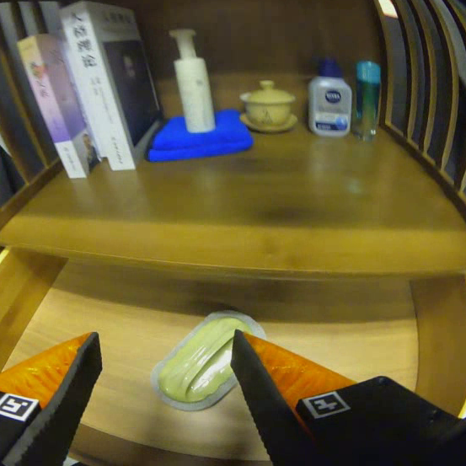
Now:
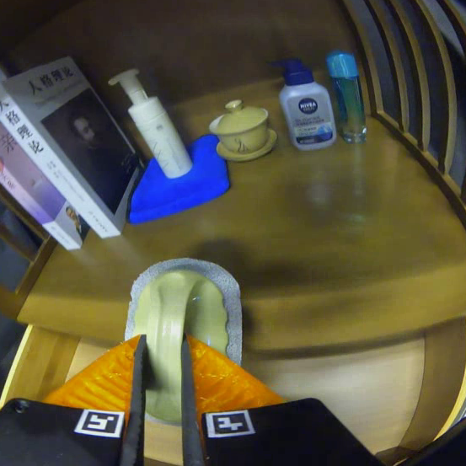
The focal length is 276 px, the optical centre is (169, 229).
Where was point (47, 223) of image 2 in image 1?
[62, 142]
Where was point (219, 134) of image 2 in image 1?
[249, 103]
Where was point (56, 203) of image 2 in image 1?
[77, 126]
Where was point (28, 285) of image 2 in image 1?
[17, 205]
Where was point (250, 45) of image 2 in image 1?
[293, 42]
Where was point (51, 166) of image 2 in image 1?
[95, 82]
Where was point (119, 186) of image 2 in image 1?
[142, 127]
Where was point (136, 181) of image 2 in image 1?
[158, 128]
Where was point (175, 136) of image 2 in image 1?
[209, 95]
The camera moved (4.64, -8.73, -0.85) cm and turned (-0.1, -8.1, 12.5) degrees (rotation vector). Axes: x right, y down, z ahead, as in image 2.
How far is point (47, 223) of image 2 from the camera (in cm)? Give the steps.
Same point in image 1: (62, 142)
Lens distortion: too large to triangulate
Depth by eye ≈ 34.2 cm
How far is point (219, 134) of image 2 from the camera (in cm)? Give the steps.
Same point in image 1: (249, 103)
Lens distortion: too large to triangulate
Depth by eye ≈ 33.1 cm
